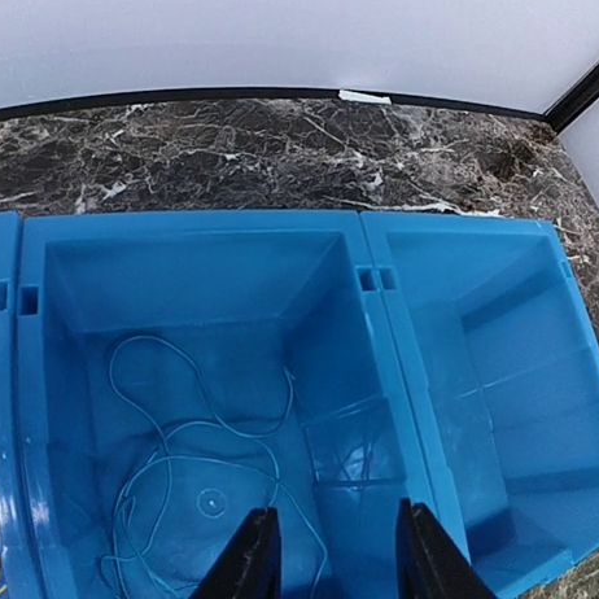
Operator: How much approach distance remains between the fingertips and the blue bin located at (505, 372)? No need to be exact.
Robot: It's 8 inches.
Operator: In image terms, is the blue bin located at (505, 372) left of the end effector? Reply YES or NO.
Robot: NO
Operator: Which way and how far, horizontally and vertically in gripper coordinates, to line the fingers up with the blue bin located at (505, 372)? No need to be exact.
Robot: Shift 5 inches to the right and 4 inches down.
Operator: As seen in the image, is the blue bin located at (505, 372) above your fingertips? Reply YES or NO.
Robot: YES.
